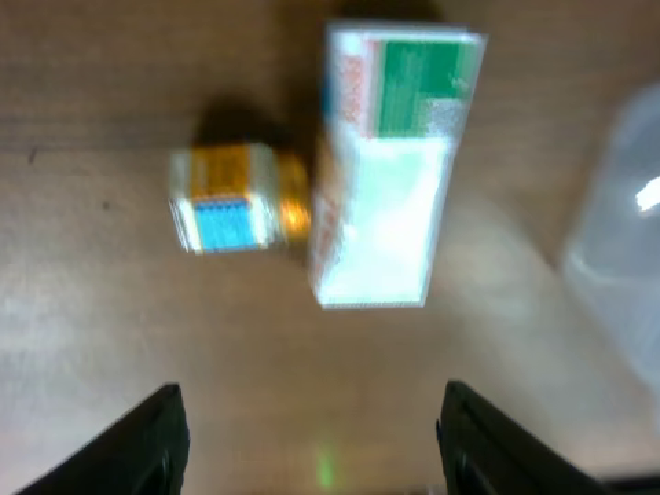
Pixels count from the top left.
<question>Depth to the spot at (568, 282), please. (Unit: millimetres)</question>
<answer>Its depth is about 269 mm.</answer>
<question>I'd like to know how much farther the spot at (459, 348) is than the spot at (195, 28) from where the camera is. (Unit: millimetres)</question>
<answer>Looks like 118 mm.</answer>
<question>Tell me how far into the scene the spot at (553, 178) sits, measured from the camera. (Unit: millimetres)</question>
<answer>228 mm, roughly.</answer>
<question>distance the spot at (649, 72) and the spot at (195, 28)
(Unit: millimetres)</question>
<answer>Somewhere around 200 mm.</answer>
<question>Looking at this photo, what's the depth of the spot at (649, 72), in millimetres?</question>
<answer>205 mm.</answer>
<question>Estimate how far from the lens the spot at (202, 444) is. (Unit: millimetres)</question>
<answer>That's 305 mm.</answer>
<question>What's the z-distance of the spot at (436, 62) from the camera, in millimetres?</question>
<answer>It's 161 mm away.</answer>
